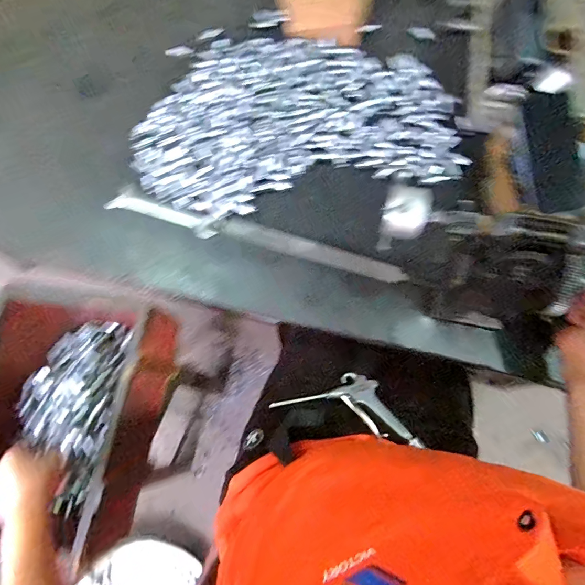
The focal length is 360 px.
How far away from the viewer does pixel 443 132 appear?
562mm

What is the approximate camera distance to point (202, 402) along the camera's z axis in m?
0.99

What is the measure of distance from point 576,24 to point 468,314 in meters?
0.45

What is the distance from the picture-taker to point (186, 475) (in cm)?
95.4

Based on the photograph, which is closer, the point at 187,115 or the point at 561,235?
the point at 561,235

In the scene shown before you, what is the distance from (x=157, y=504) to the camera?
91.8cm

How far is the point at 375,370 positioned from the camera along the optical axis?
0.59 m

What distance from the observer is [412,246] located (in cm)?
49.0

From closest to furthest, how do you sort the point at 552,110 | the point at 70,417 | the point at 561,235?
the point at 561,235 → the point at 552,110 → the point at 70,417

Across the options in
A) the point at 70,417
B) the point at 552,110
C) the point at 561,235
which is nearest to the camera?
the point at 561,235

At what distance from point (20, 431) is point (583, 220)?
0.91 meters

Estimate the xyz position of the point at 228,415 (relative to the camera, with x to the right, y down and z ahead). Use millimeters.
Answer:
(-176, 340, 1007)

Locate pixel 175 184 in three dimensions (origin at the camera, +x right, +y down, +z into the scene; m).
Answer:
(-0.174, -0.160, 0.541)

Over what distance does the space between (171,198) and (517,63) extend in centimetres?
56.1

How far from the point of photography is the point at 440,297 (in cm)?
48.3

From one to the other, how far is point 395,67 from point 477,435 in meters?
0.89

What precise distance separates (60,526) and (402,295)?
62.4cm

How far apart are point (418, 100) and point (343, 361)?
0.44 meters

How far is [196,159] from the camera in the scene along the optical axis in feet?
1.76

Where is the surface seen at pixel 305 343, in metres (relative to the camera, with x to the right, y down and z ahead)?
(0.021, 0.085, 0.605)

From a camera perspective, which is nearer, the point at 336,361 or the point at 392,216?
the point at 392,216

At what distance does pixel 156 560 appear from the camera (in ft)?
2.94

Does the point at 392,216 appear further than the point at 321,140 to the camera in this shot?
No
